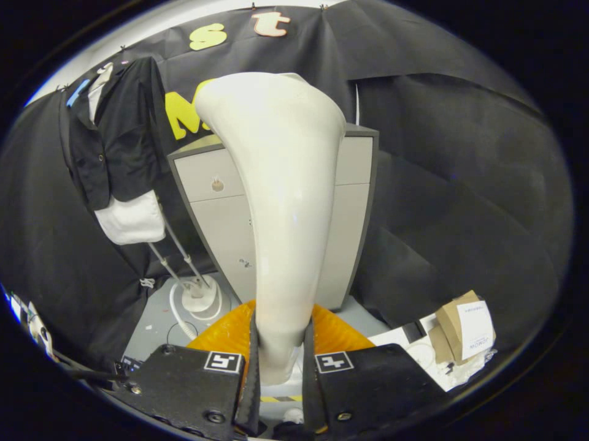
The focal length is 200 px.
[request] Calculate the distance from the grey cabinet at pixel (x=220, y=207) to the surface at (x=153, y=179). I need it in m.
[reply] 0.244 m
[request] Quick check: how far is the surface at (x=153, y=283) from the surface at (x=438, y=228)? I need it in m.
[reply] 1.882 m
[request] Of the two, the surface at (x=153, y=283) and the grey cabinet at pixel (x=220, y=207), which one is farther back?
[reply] The surface at (x=153, y=283)
